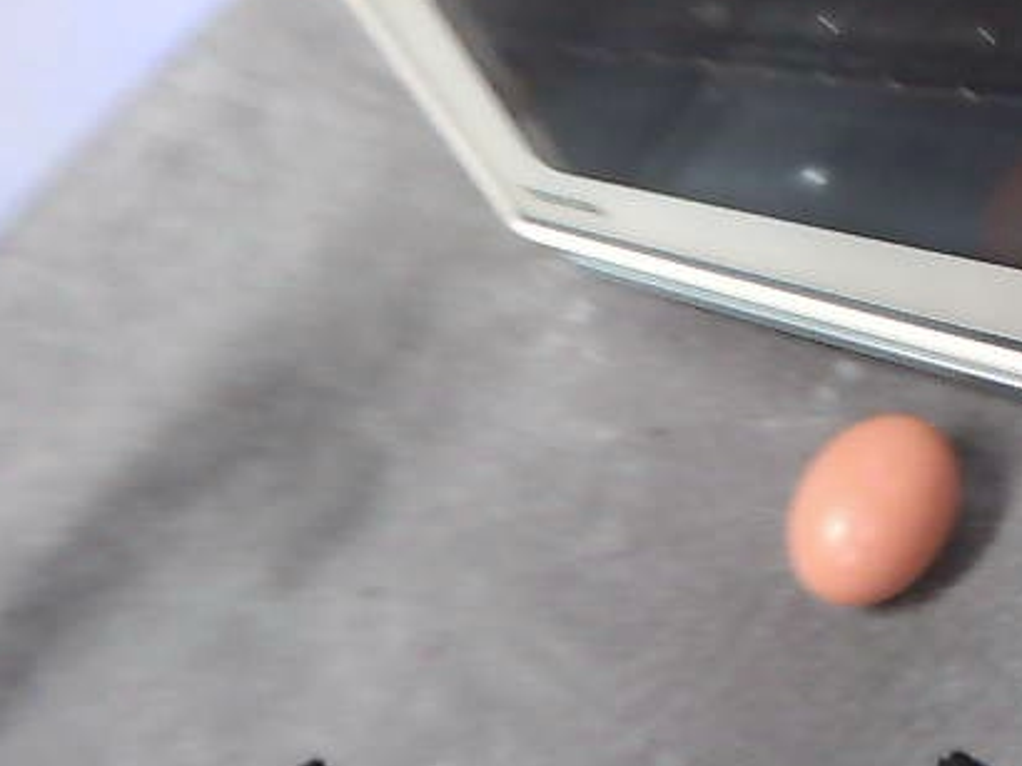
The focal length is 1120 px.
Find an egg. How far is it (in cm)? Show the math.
Pixel: (873, 507)
Edges: (828, 599), (918, 421)
Size in the image = √((918 - 828)² + (599 - 421)²) = 199 px
Actual size ≈ 5.8 cm
Distance from the camera = focal length · actual size / size in the image = 1120 · 5.8 / 199 = 32.6 cm
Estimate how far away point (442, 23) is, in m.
0.354
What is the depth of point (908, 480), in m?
0.313
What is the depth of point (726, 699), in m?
0.335
